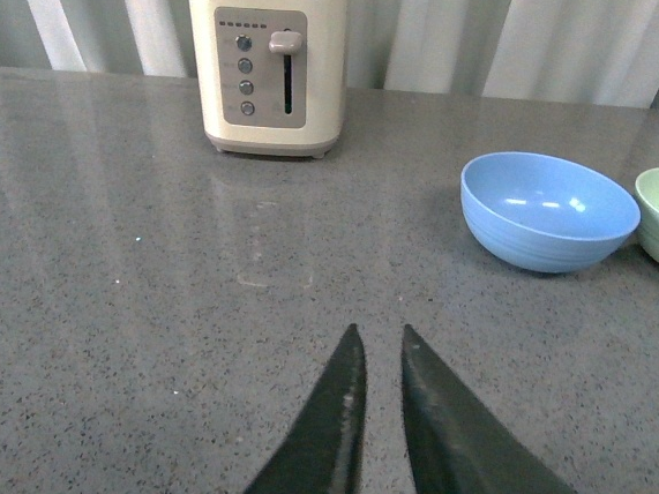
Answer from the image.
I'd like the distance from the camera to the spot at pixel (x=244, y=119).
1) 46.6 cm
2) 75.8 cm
1
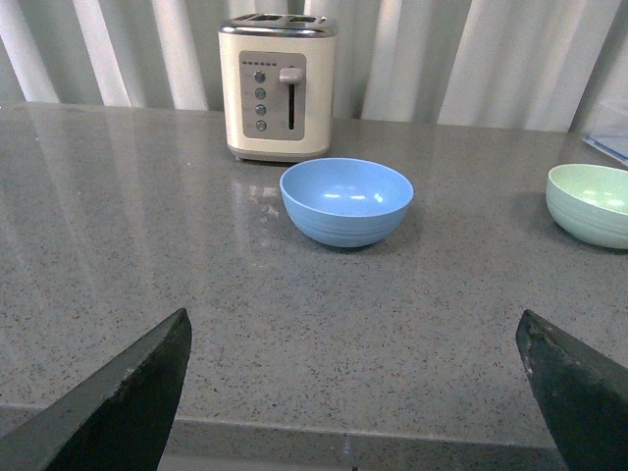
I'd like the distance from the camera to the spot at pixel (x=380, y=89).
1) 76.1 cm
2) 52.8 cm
1
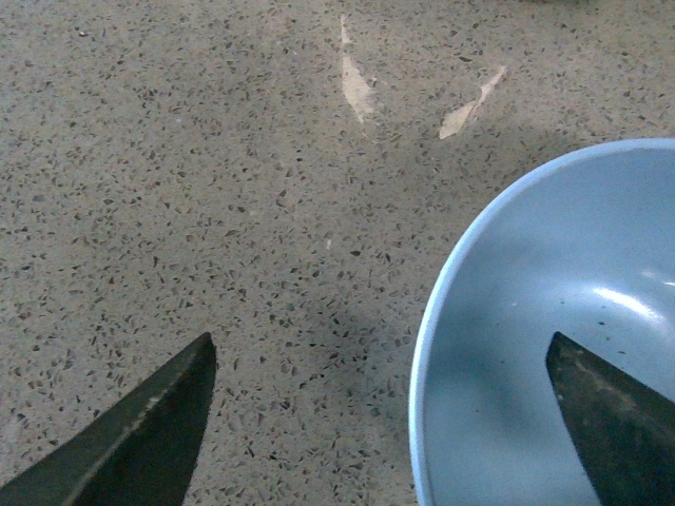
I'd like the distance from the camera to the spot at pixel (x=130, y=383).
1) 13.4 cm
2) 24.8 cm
1
